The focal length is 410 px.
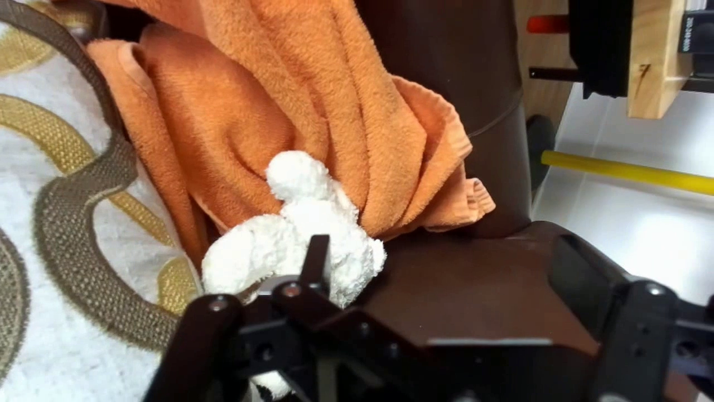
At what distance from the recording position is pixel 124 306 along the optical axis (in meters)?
0.179

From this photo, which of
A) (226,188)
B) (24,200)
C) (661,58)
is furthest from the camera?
(661,58)

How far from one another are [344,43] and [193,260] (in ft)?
0.575

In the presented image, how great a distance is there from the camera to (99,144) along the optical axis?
0.217 meters

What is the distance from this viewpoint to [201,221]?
0.283m

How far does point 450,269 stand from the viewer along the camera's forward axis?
14.95 inches

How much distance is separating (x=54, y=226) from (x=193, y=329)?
0.121 m

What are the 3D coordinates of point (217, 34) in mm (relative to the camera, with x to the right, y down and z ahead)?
(-82, -96, 234)

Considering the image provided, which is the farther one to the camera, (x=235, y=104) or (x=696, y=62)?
(x=696, y=62)

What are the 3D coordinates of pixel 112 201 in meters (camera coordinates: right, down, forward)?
(-0.124, 0.000, 0.204)

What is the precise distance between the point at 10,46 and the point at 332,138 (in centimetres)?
18.5

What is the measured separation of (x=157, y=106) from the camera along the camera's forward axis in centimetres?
24.1

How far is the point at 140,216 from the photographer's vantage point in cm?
21.6

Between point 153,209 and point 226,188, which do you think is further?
point 226,188

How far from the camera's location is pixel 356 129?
0.294 m

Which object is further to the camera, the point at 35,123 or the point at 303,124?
the point at 303,124

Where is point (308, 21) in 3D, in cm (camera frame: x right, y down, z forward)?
(-3.2, -11.2, 25.3)

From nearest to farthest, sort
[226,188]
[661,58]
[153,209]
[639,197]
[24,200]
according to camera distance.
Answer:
[24,200] → [153,209] → [226,188] → [661,58] → [639,197]

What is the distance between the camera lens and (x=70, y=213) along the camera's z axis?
0.183 metres

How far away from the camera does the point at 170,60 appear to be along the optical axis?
0.250 metres

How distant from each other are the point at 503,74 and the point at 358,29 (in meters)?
0.156

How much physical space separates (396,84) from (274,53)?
0.108m

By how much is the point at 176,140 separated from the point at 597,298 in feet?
0.793
